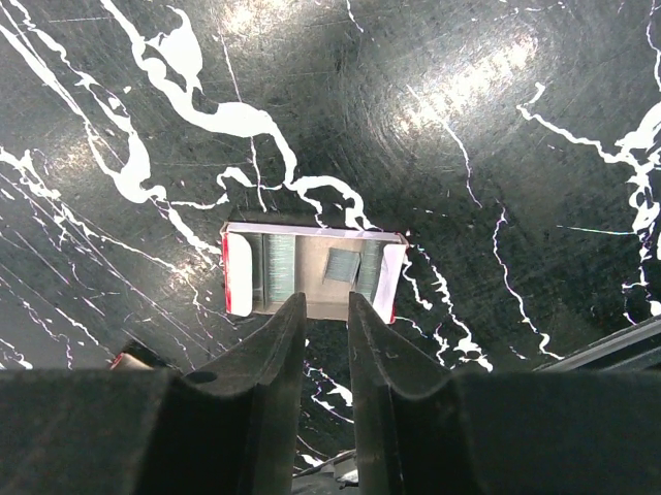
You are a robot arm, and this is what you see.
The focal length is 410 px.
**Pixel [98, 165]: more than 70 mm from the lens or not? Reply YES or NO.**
YES

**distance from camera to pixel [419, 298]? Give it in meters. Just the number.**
0.177

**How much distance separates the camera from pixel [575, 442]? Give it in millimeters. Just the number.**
30

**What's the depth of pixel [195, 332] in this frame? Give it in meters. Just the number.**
0.187

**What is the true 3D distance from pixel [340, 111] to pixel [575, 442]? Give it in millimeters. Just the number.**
127

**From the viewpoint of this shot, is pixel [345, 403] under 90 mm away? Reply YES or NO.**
NO

